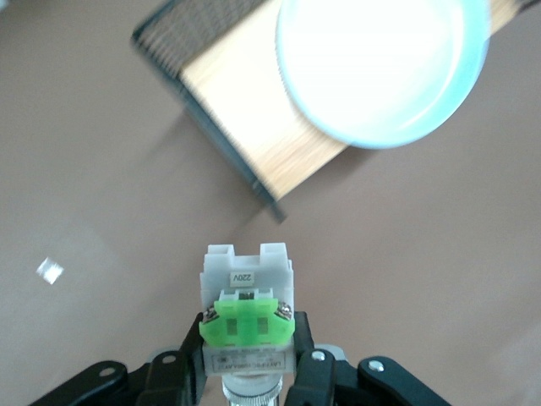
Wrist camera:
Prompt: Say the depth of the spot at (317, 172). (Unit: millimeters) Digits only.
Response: 480

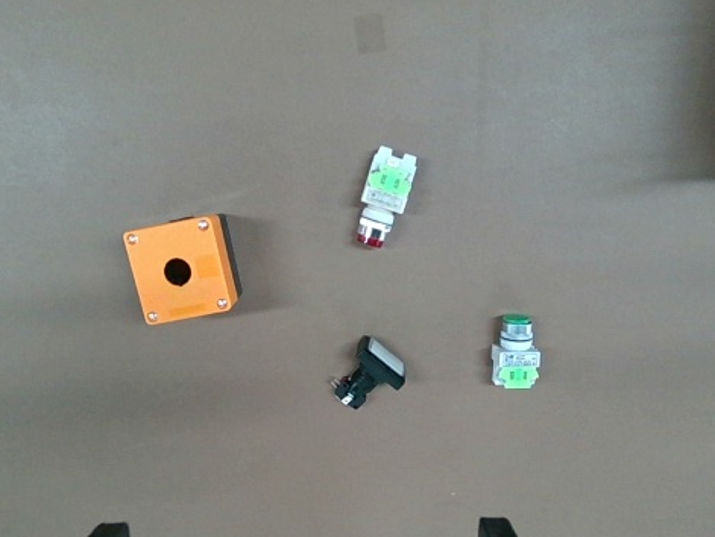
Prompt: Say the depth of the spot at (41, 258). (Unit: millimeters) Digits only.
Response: 521

